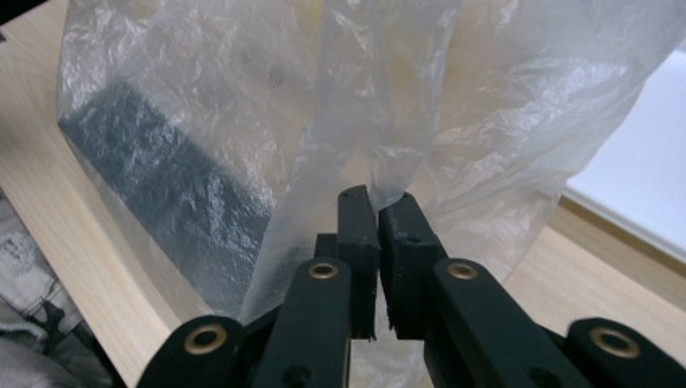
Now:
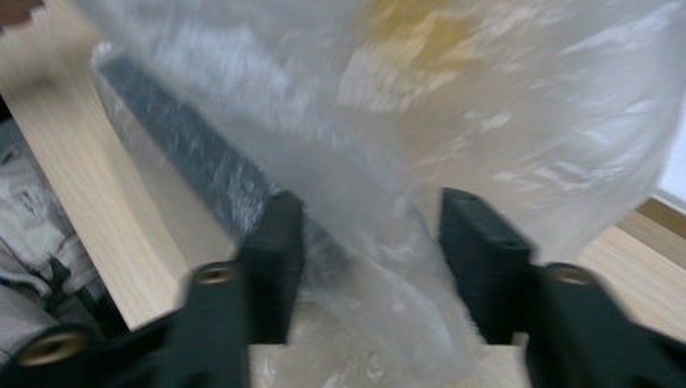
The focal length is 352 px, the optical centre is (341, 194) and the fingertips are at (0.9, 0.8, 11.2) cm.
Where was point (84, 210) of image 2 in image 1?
[67, 261]
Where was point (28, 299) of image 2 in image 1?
[25, 347]
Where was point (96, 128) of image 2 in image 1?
[69, 170]
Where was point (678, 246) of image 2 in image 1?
[634, 261]
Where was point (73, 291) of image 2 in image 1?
[69, 329]
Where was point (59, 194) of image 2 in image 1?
[41, 246]
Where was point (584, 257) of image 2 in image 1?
[526, 266]
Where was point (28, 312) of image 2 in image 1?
[26, 362]
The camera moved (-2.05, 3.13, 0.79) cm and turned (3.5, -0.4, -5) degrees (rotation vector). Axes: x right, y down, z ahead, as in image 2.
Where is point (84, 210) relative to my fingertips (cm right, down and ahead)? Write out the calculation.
Same point in image 1: (67, 261)
Lens distortion: small
With the camera's turn undone = (67, 261) rotated by (-3.5, 0.4, 5) degrees = (62, 259)
Disparity in y = 259 - 210 = 49 px
Pixels from centre = 259 - 194 = 65 px
Depth = (focal length * move down - pixels from centre * move ahead) / disparity = (352 * 3.13 - 65 * 0.79) / 49 = (1101.76 - 51.35) / 49 = 1050.41 / 49 = 21.4 cm
Right of the camera ≈ -15.8 cm
Down from the camera ≈ 1.0 cm
Offset = (right, down, depth) - fingertips = (-15.8, 1.0, 21.4) - (0.9, 0.8, 11.2) = (-16.7, 0.2, 10.2) cm
Between the fingers? no
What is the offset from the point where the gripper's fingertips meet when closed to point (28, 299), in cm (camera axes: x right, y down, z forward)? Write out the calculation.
Same point in image 1: (25, 347)
Lens distortion: small
With the camera's turn undone = (25, 347) rotated by (-3.5, 0.4, 5) degrees = (8, 343)
Disparity in y = 343 - 299 = 44 px
Pixels from centre = 343 - 194 = 149 px
Depth = (focal length * move down - pixels from centre * move ahead) / disparity = (352 * 3.13 - 149 * 0.79) / 44 = (1101.76 - 117.71) / 44 = 984.05 / 44 = 22.4 cm
Right of the camera ≈ -20.1 cm
Down from the camera ≈ 6.7 cm
Offset = (right, down, depth) - fingertips = (-20.1, 6.7, 22.4) - (0.9, 0.8, 11.2) = (-21.0, 5.9, 11.2) cm
Between the fingers? no
